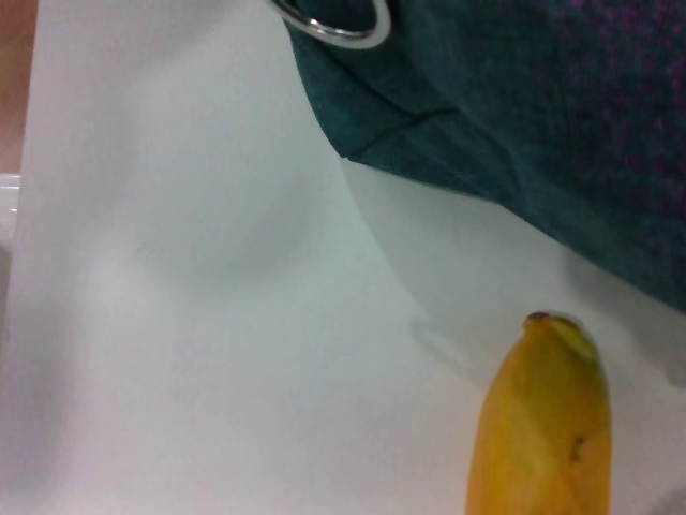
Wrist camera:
Looking at this photo, what's the depth of the surface at column 342, row 438? (Unit: centimetres)
Answer:
20.7
I need the actual distance from the surface at column 347, row 274 to the surface at column 266, row 269, not the on-screen one. (Unit: centimetres)
Answer:
2.7
If you measured straight from the surface at column 212, row 330 to the surface at column 202, row 377 with a ruler, what would you get? (Unit: centimetres)
Answer:
1.5
